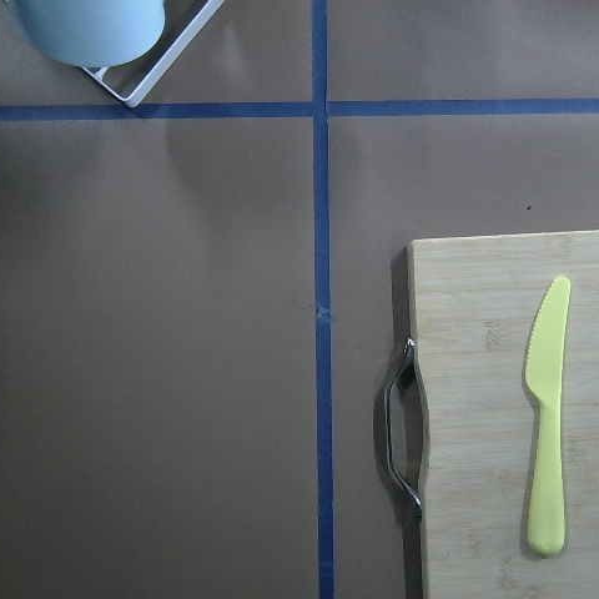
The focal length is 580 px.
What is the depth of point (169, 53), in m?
0.363
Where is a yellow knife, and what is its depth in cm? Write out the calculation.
Pixel: (548, 337)
Opposite edges: (543, 555), (548, 288)
Apparent size = √((548 - 543)² + (555 - 288)²) = 267 px
Actual size ≈ 16.6 cm
Depth = focal length · actual size / apparent size = 580 · 16.6 / 267 = 36.1 cm
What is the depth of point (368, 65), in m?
0.379
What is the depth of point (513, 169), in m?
0.379
